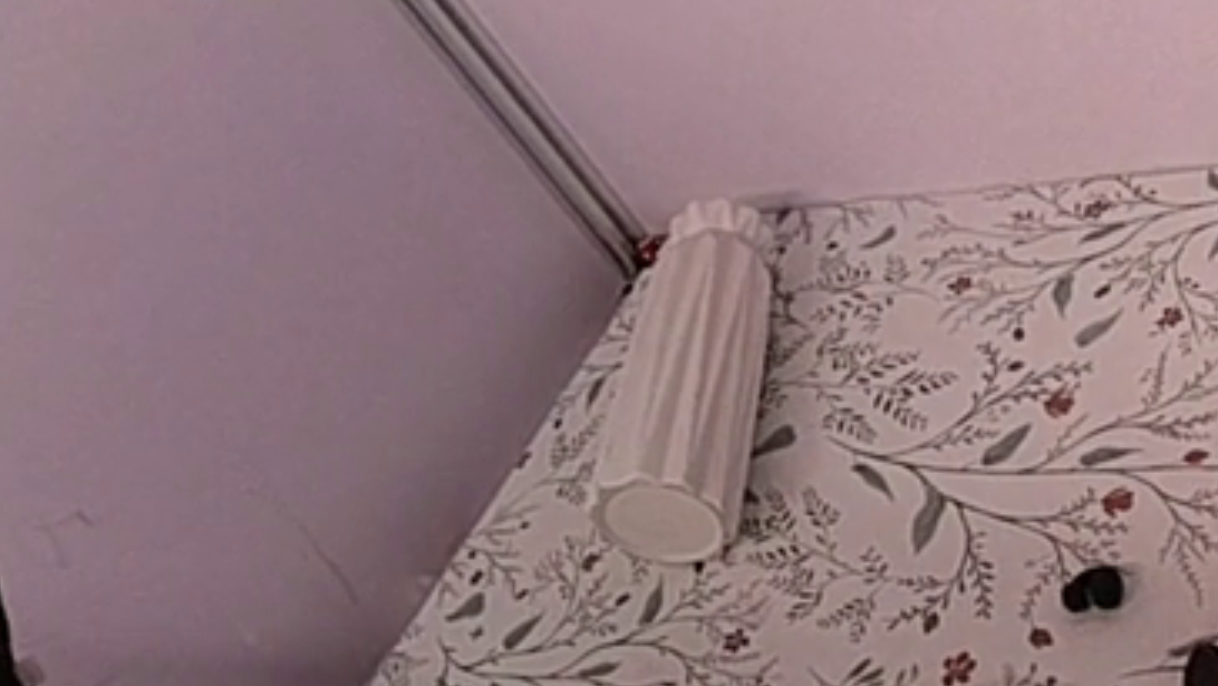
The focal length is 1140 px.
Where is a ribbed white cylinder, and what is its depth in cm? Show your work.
Position in the image: (674, 460)
Edge pixels: (620, 370), (756, 391)
Size in the image = √((756 - 620)² + (391 - 370)²) = 138 px
True size ≈ 7.7 cm
Depth = focal length × true size / size in the image = 1140 × 7.7 / 138 = 63.6 cm
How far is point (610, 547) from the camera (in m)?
0.68
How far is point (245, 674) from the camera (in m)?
0.74
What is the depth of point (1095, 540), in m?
0.47
